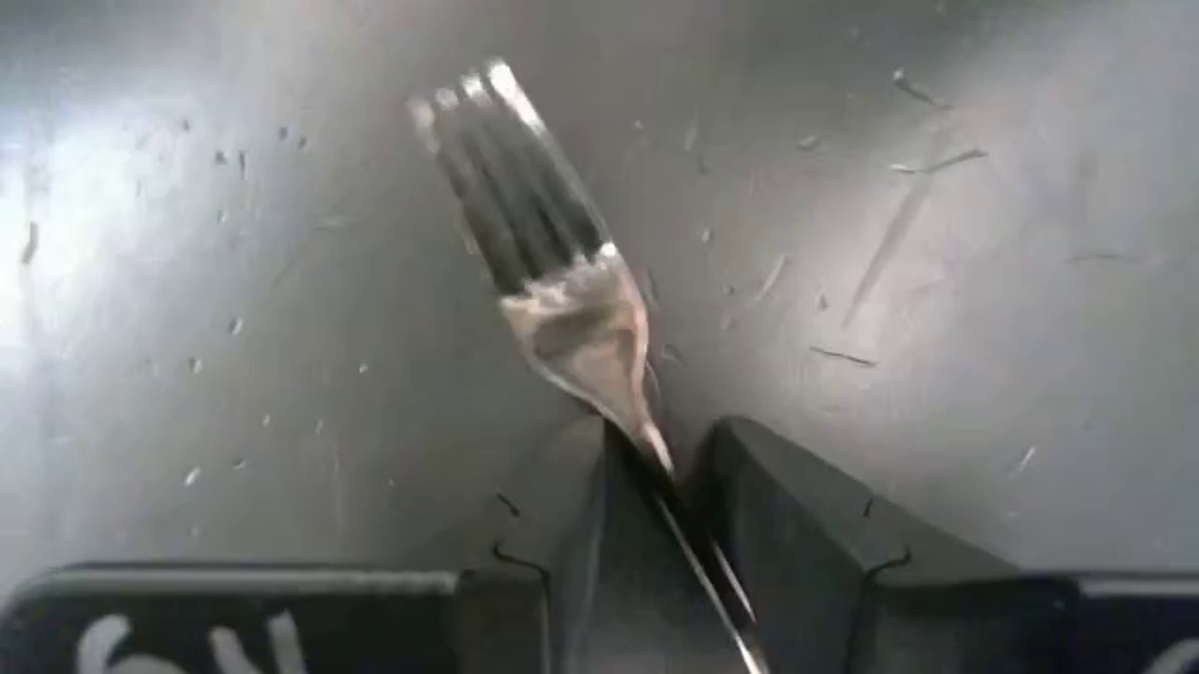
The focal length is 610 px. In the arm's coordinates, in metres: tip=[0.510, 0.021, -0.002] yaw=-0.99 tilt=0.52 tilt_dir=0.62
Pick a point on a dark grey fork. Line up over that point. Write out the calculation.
Dark grey fork: pixel (538, 225)
Where the gripper would land: (667, 441)
Error right in the image ≈ -0.023 m
Error up in the image ≈ 0.036 m
Image right, in the arm's axes = (cos(yaw), sin(yaw)) = (cos(-0.99), sin(-0.99)) = (0.549, -0.836)
Image up, in the arm's axes = (-sin(yaw), cos(yaw)) = (0.836, 0.549)
Move = error right * image right + error up * image up = -0.023 * (0.549, -0.836) + 0.036 * (0.836, 0.549) = (0.017, 0.039) m
New position = tip + move = (0.510, 0.021) + (0.017, 0.039) = (0.527, 0.060) m
Length of the move = sqrt(0.017^2 + 0.039^2) = 0.043 m
Lined up before moving (within 0.02 m)? 0.043 >= 0.02, so no
